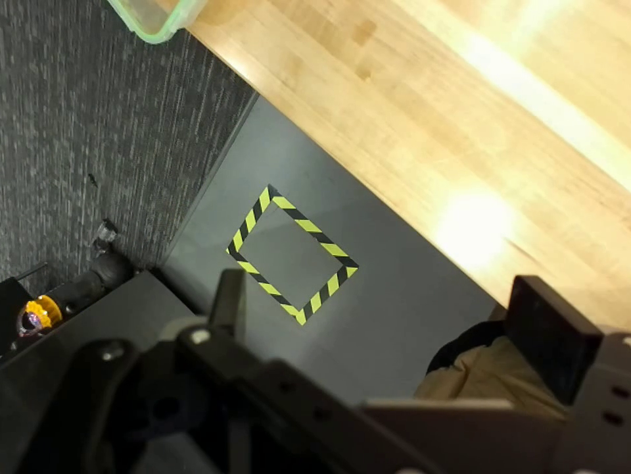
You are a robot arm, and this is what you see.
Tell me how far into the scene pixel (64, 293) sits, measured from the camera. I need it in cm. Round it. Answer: 236 centimetres
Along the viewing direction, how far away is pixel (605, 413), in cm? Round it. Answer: 9 centimetres
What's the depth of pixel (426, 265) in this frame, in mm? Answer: 1748 millimetres
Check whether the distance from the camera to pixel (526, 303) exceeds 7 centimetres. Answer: yep
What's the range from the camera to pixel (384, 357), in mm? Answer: 2057 millimetres
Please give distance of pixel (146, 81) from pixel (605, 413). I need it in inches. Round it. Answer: 88 inches
